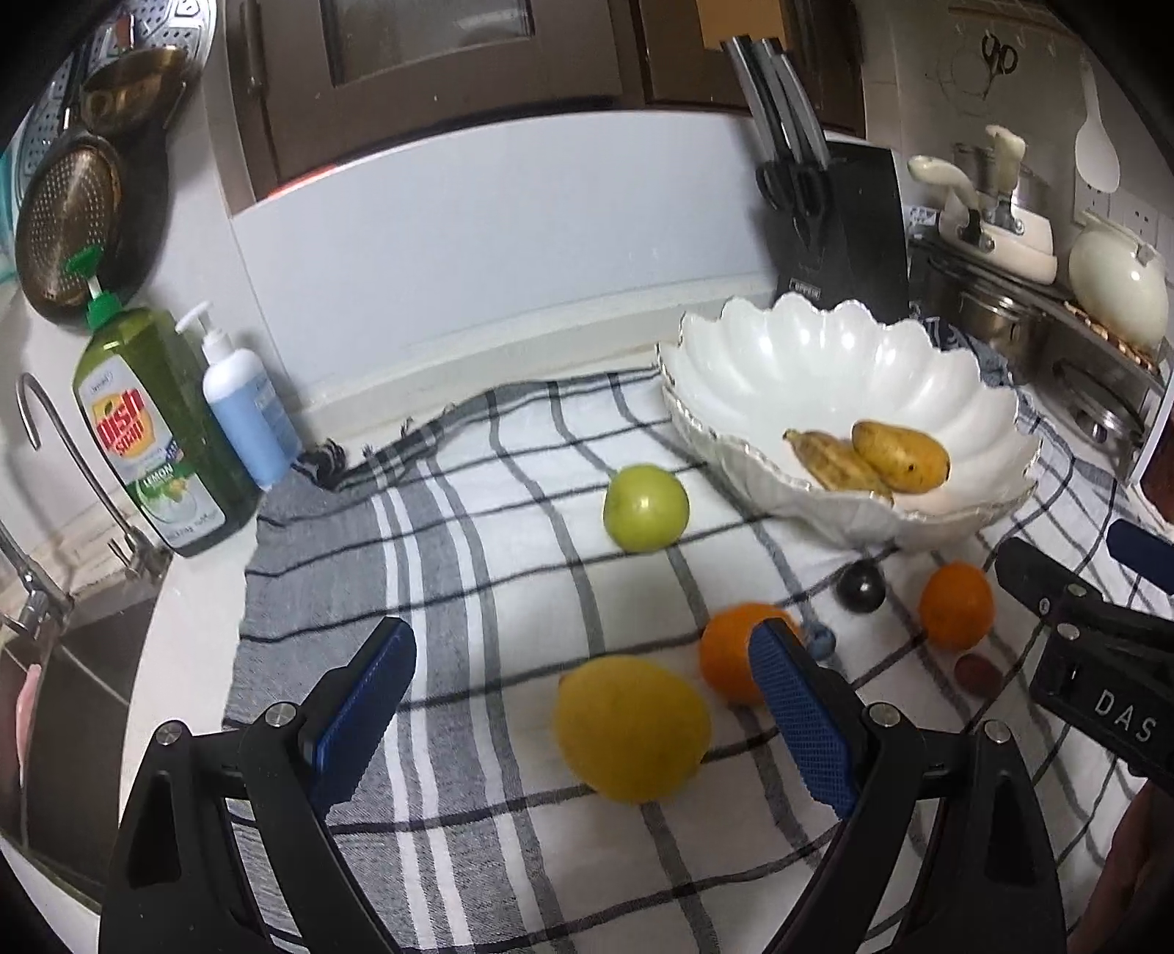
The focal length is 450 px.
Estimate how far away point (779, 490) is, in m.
0.20
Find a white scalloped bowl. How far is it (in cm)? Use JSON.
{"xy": [748, 376], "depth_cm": 35.2}
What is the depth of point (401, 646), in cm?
9.8
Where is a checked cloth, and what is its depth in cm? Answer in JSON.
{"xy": [470, 531], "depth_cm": 28.6}
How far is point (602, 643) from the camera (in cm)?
21.7
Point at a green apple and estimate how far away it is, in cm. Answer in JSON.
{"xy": [646, 505], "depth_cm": 23.1}
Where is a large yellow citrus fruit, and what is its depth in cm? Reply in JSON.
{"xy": [629, 723], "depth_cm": 13.9}
